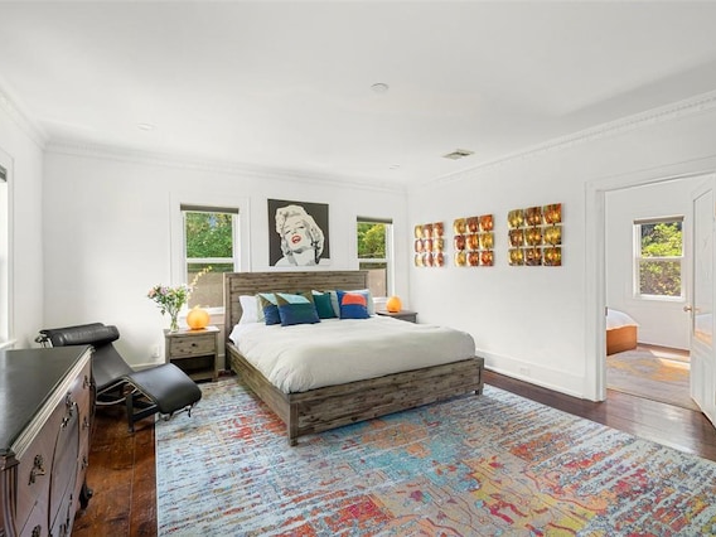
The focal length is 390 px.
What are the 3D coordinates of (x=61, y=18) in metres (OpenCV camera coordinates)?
(-1.59, -1.34, 2.15)

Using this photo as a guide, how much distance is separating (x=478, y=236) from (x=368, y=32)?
3440mm

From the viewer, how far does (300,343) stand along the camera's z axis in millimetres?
3389

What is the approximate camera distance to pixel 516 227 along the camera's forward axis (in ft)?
15.1

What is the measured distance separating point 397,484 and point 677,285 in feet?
20.7

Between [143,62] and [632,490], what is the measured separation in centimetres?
404

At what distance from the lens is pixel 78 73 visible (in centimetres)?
276

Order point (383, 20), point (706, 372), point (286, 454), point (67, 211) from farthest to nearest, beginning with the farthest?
point (67, 211)
point (706, 372)
point (286, 454)
point (383, 20)

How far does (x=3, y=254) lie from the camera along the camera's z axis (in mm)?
3254

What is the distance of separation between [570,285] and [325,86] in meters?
3.11

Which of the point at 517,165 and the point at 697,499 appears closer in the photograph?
the point at 697,499

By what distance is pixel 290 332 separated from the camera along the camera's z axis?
4.06 m

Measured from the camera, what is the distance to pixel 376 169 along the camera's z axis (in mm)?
5428

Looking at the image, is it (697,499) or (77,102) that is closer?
(697,499)

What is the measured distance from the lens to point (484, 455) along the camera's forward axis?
2742mm

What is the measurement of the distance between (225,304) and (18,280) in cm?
205

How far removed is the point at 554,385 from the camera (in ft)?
13.7

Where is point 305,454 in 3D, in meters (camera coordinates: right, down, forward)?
(-0.37, 1.33, 2.82)

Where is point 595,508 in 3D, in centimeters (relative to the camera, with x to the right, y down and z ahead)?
(132, 133, 214)

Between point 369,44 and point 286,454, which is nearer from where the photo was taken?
point 369,44

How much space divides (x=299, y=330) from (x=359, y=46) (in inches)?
107

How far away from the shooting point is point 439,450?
9.28ft

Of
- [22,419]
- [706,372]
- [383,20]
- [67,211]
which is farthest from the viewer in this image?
[67,211]
